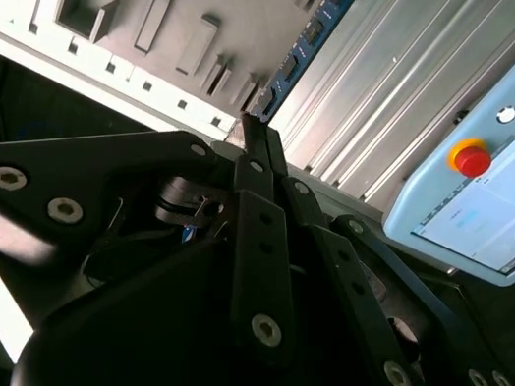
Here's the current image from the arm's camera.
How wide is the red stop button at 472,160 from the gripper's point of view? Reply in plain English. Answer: Something like 29 millimeters.
